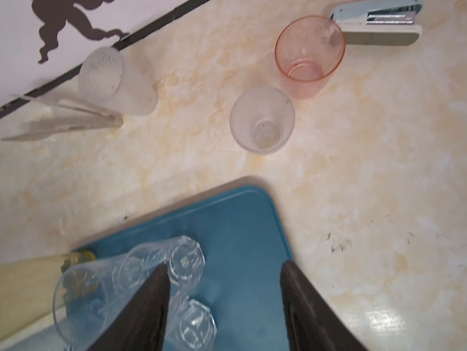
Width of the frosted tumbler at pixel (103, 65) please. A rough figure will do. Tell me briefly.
Looks like 7 centimeters.
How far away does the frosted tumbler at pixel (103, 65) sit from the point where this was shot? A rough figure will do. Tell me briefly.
Roughly 30 centimeters.
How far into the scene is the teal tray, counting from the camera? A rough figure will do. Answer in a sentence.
The depth is 31 centimeters.
